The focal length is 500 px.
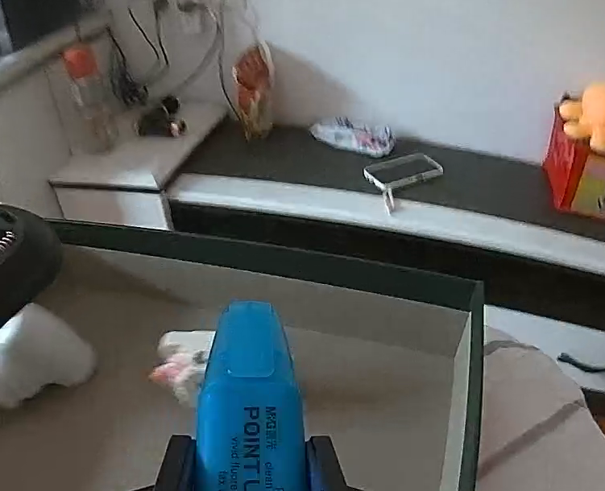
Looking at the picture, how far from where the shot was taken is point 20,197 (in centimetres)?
91.1

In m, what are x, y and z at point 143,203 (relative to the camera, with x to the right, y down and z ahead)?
(-0.314, -0.090, 0.961)

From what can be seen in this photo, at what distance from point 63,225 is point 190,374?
132mm

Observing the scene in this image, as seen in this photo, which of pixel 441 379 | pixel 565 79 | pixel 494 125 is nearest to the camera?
pixel 441 379

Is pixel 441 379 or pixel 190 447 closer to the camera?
pixel 190 447

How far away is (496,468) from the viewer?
0.196m

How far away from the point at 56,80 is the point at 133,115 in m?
0.227

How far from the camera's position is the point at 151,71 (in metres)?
1.161

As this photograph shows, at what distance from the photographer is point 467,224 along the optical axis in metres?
0.871

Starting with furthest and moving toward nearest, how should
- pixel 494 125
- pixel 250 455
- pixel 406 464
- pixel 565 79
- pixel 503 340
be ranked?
pixel 494 125, pixel 565 79, pixel 503 340, pixel 406 464, pixel 250 455

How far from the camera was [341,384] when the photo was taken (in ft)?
0.766

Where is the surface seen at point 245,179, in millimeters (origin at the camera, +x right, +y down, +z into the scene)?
(-112, -134, 988)

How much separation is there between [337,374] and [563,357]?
0.871m

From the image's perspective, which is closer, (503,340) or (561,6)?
(503,340)

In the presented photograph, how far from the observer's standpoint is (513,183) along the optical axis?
3.245 ft

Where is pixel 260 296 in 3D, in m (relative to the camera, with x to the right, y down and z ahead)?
(-0.022, 0.026, 0.257)

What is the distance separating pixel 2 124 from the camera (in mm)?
829

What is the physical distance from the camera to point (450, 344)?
24.4 centimetres

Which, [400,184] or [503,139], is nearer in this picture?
[400,184]

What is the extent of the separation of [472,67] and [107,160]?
0.811 metres

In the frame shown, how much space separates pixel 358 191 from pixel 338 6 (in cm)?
41.6

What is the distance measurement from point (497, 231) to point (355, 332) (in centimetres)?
68.8

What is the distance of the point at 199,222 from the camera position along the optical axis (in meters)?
0.987
